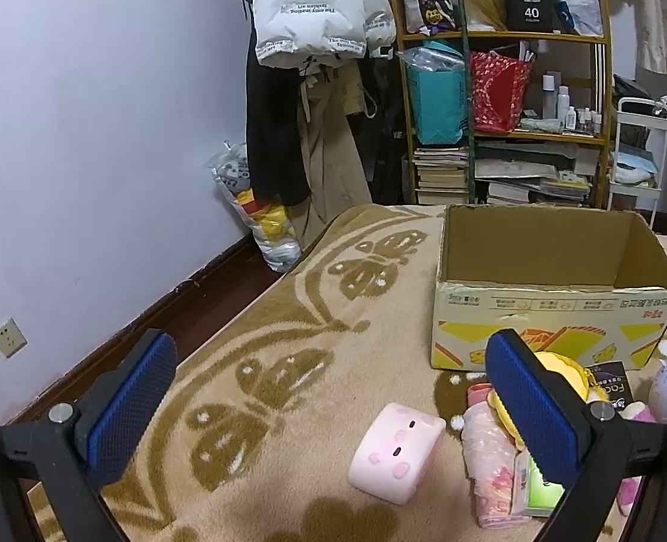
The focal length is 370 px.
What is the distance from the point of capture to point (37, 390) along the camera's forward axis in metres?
0.779

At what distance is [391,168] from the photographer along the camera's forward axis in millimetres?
1255

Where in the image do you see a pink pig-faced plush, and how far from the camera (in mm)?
(397, 452), 238 mm

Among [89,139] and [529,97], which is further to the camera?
[529,97]

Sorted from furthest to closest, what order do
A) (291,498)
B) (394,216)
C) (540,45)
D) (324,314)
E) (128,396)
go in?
(540,45), (394,216), (324,314), (291,498), (128,396)

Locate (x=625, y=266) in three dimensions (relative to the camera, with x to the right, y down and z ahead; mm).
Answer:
(351, 8, 342)

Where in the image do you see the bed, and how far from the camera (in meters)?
(277,351), 0.421 meters

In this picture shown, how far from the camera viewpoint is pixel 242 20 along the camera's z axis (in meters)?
1.117

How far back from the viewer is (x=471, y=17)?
885 mm

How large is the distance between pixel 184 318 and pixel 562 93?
149.1 cm

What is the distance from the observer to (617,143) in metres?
0.819

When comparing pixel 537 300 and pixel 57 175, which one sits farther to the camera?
pixel 57 175

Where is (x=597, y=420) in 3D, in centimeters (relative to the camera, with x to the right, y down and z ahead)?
(5.8, 3.5, 6.2)

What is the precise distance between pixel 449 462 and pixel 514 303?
0.465 feet

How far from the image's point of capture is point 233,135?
122.7cm

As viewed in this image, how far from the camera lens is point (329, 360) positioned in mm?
379

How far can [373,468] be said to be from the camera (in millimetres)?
238

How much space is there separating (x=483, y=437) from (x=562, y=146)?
3.615ft

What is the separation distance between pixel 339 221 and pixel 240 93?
742 millimetres
